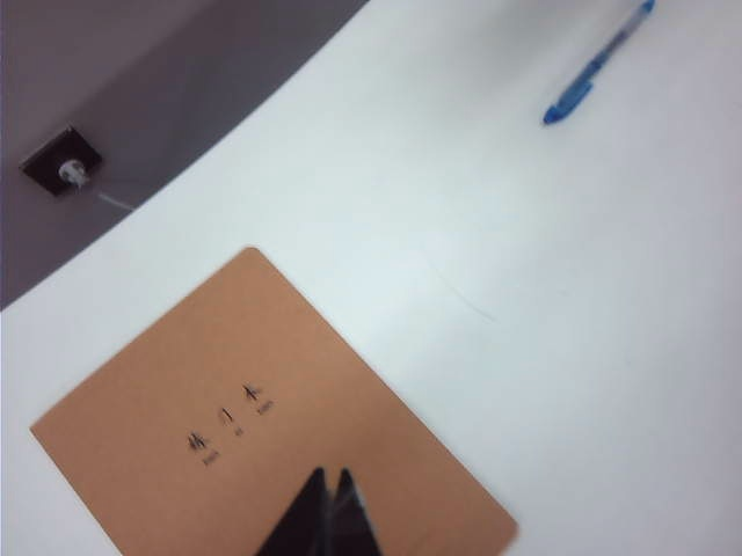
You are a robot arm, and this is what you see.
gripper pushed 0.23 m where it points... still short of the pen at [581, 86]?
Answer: Yes
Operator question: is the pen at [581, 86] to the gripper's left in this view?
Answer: No
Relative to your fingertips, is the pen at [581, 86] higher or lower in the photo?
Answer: Higher
